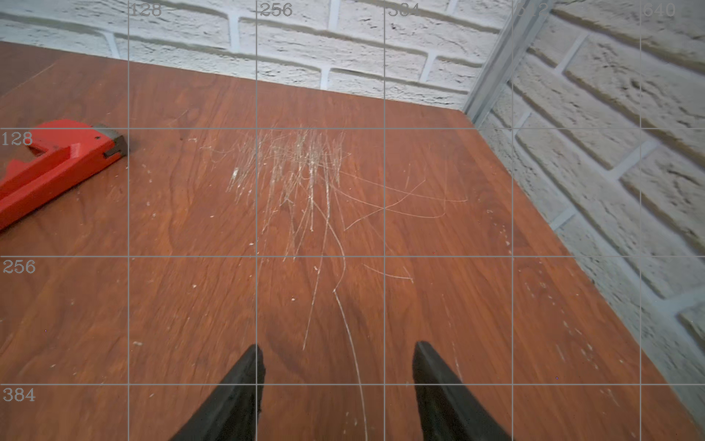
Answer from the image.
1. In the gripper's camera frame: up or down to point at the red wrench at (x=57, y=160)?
up
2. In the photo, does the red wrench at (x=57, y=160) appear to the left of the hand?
yes
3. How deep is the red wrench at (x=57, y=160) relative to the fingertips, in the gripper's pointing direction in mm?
136 millimetres
